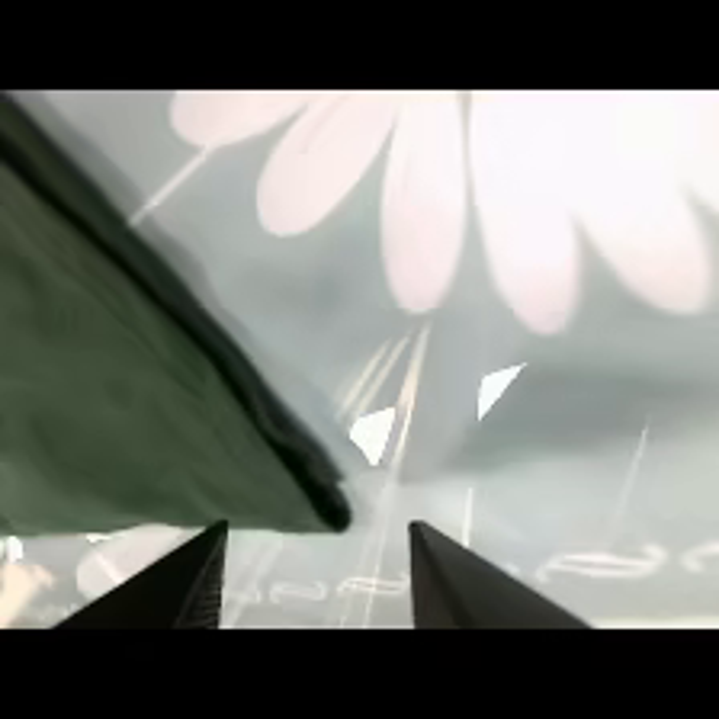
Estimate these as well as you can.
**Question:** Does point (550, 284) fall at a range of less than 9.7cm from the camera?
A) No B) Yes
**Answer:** A

